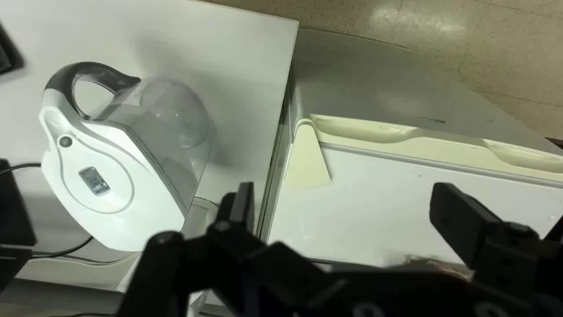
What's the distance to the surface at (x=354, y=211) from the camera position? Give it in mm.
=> 559 millimetres
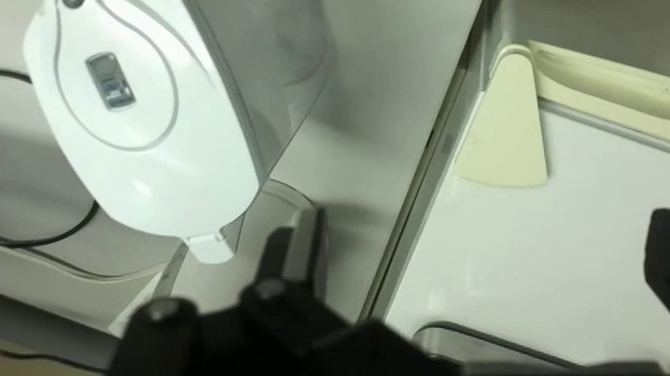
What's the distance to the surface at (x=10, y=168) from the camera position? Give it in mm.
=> 825 millimetres
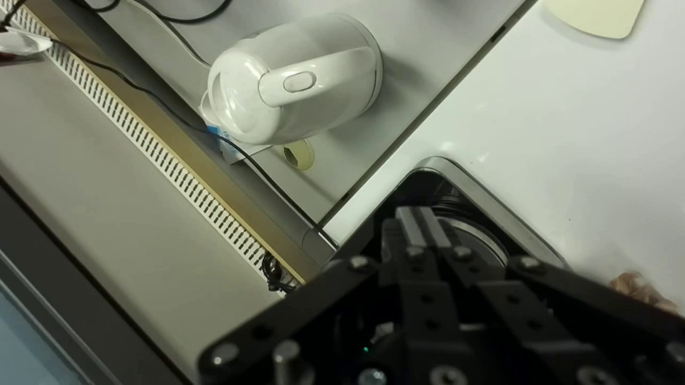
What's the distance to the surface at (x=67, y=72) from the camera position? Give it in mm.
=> 732 millimetres
